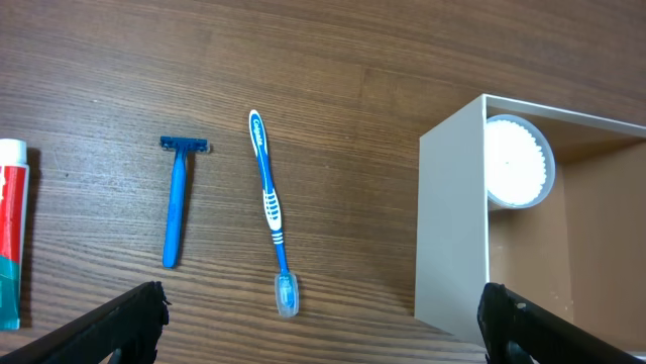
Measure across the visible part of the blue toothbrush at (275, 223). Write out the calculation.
Physical size ≈ 18.2 cm
Opposite edges: (259, 114), (290, 316)
Size in pixels = √((290 − 259)² + (316 − 114)²) = 204 px
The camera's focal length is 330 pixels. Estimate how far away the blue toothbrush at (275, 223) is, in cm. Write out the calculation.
Depth = focal length × physical size / size in pixels = 330 × 18.2 / 204 = 29.4 cm
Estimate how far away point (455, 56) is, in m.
0.383
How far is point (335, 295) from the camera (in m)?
0.300
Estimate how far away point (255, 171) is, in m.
0.308
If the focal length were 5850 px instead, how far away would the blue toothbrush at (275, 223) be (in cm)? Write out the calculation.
Depth = focal length × physical size / size in pixels = 5850 × 18.2 / 204 = 521.9 cm
